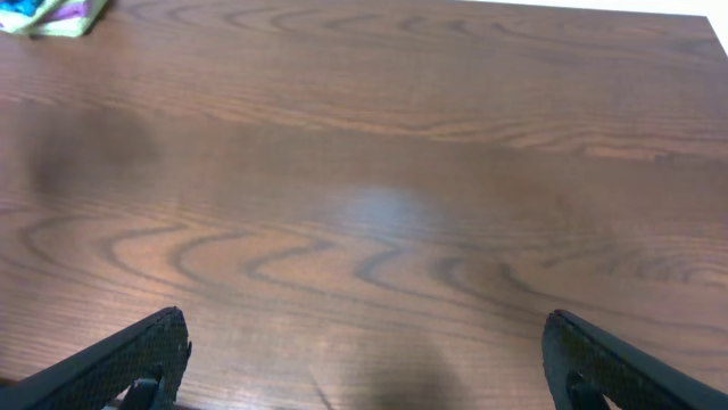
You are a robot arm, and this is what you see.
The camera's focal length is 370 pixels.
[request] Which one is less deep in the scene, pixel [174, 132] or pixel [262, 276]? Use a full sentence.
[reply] Checking pixel [174, 132] against pixel [262, 276], the one with less depth is pixel [262, 276].
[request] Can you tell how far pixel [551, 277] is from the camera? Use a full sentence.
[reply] Measured from the camera, pixel [551, 277] is 17.3 inches away.
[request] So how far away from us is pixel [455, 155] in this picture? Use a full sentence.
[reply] The distance from the camera to pixel [455, 155] is 20.8 inches.
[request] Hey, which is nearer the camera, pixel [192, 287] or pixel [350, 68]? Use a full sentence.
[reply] Between pixel [192, 287] and pixel [350, 68], the one closer to the camera is pixel [192, 287].
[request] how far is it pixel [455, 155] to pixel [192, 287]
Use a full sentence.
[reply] The real-world distance between pixel [455, 155] and pixel [192, 287] is approximately 15.2 inches.
